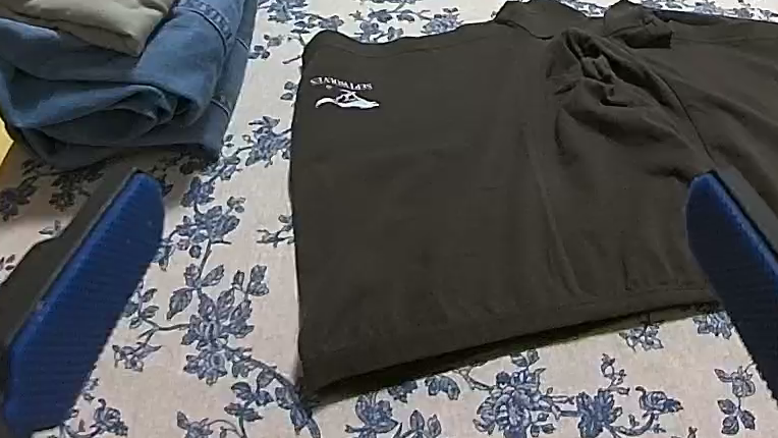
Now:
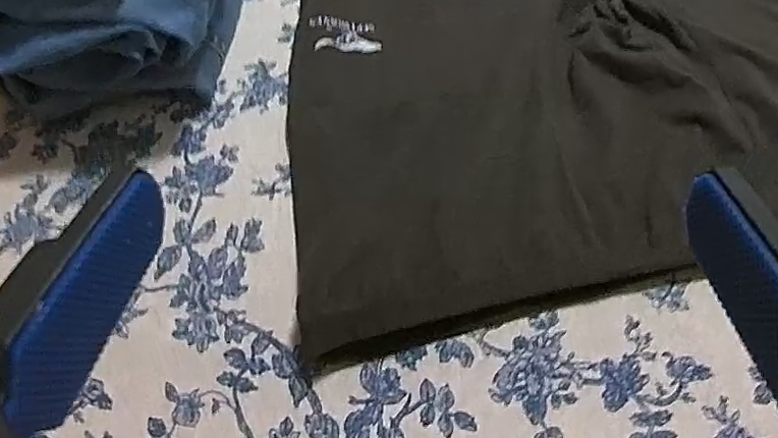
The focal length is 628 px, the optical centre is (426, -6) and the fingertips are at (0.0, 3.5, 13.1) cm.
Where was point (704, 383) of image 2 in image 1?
[674, 415]
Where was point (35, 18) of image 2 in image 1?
[53, 76]
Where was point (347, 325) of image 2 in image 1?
[344, 361]
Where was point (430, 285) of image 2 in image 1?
[421, 326]
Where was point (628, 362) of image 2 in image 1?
[603, 396]
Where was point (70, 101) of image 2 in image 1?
[87, 154]
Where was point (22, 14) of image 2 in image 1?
[41, 72]
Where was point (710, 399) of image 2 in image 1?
[679, 430]
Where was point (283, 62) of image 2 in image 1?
[286, 119]
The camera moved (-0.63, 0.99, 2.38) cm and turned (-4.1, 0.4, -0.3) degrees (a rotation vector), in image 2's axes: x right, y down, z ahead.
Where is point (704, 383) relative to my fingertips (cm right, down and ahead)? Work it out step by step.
In image 1: (674, 415)
Lens distortion: large, but it has little effect on this depth
Corrected for the turn = (674, 415) rotated by (4.1, -0.4, 0.3) degrees = (656, 353)
Disparity in x = 656 − 704 = -48 px
Pixels from centre = 656 − 426 = 230 px
Depth = (focal length × move right − pixels from centre × move ahead) / disparity = (628 × (-0.63) − 230 × 2.38) / (-48) = (-395.64 − 547.4) / (-48) = -943.04 / (-48) = 19.6 cm
Right of the camera ≈ 11.0 cm
Down from the camera ≈ 15.5 cm
Offset = (right, down, depth) − fingertips = (11.0, 15.5, 19.6) − (0.0, 3.5, 13.1) = (11.0, 12.0, 6.5) cm
Is that point where the fingertips would close? no
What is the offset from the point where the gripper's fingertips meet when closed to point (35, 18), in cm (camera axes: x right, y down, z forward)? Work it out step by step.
In image 1: (53, 76)
Lens distortion: too large to triangulate
Estimated depth ≈ 27.0 cm
Right of the camera ≈ -19.6 cm
Down from the camera ≈ 1.2 cm
Offset = (right, down, depth) − fingertips = (-19.6, 1.2, 27.0) − (0.0, 3.5, 13.1) = (-19.6, -2.3, 13.9) cm
Is that point where the fingertips would close? no
